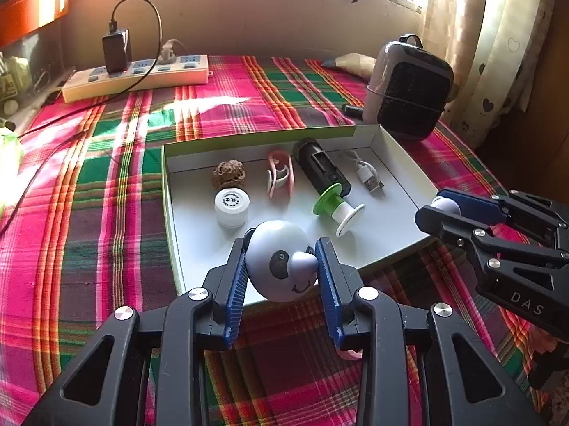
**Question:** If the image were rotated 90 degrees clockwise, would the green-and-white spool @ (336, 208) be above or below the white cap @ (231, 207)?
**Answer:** below

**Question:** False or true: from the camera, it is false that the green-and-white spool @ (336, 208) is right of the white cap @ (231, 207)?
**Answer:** false

